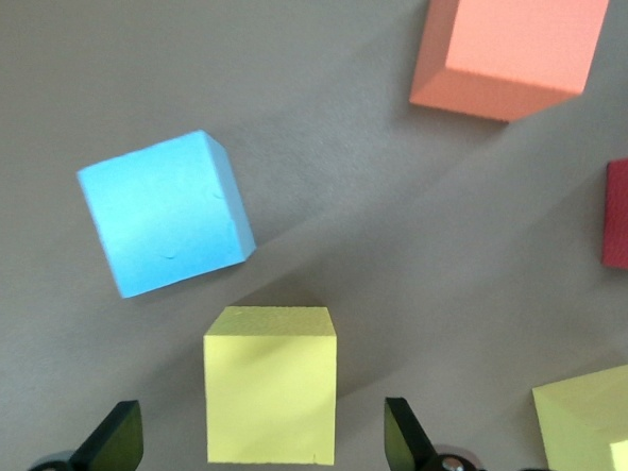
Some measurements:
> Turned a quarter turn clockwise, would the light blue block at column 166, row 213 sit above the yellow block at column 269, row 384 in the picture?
Yes.
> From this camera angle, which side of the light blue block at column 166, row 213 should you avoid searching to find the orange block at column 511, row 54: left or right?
Left.
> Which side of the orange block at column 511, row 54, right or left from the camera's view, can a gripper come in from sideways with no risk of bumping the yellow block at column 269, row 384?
Right.
